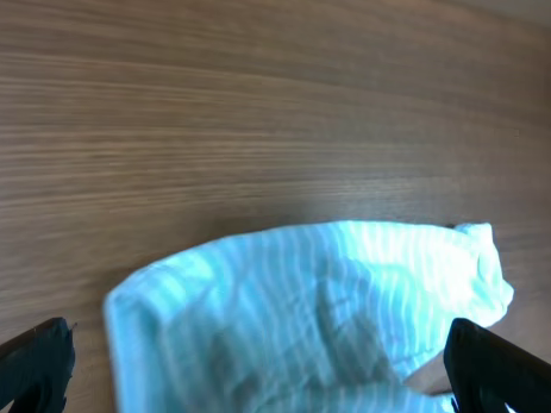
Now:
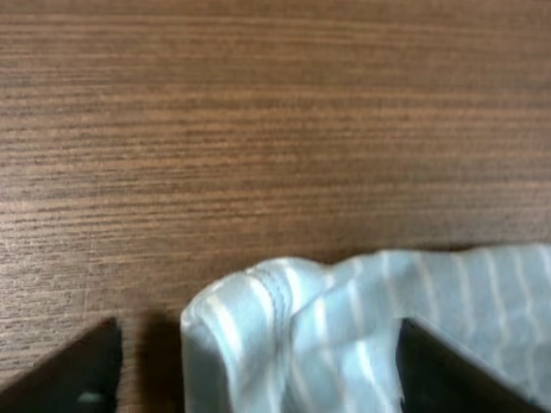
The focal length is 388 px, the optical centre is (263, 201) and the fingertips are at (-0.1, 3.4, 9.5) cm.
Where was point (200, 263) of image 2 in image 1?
[105, 235]
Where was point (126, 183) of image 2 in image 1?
[54, 188]
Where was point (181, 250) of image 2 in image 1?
[93, 228]
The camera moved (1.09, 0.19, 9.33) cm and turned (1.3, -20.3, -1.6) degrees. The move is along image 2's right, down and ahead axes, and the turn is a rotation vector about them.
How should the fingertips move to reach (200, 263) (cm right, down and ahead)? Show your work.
In image 1: (105, 235)
Lens distortion: small
Corrected for the turn = (105, 235) rotated by (-1.3, 20.3, 1.6) degrees = (249, 239)
Shift in x = 249 - 200 = 49 px
Pixels from centre = 249 - 263 = -14 px
Depth = (focal length * move right - pixels from centre * move ahead) / shift = (388 * 1.09 - (-14) * 9.33) / 49 = (422.92 - (-130.62)) / 49 = 553.54 / 49 = 11.3 cm
Right of the camera = (x - centre x) * depth / focal length = (200 - 263) * 11.3 / 388 = -1.8 cm
Down from the camera = (y - centre y) * depth / focal length = (263 - 201) * 11.3 / 388 = 1.8 cm
Offset = (right, down, depth) - fingertips = (-1.8, 1.8, 11.3) - (-0.1, 3.4, 9.5) = (-1.7, -1.6, 1.8) cm
Between the fingers? no
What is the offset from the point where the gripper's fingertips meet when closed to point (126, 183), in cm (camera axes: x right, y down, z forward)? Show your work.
In image 1: (54, 188)
Lens distortion: small
Corrected for the turn = (54, 188) rotated by (-1.3, 20.3, 1.6) degrees = (209, 194)
Shift in x = 209 - 126 = 83 px
Pixels from centre = 209 - 263 = -54 px
Depth = (focal length * move right - pixels from centre * move ahead) / shift = (388 * 1.09 - (-54) * 9.33) / 83 = (422.92 - (-503.82)) / 83 = 926.74 / 83 = 11.2 cm
Right of the camera = (x - centre x) * depth / focal length = (126 - 263) * 11.2 / 388 = -4.0 cm
Down from the camera = (y - centre y) * depth / focal length = (183 - 201) * 11.2 / 388 = -0.5 cm
Offset = (right, down, depth) - fingertips = (-4.0, -0.5, 11.2) - (-0.1, 3.4, 9.5) = (-3.9, -3.9, 1.7) cm
Between the fingers? no
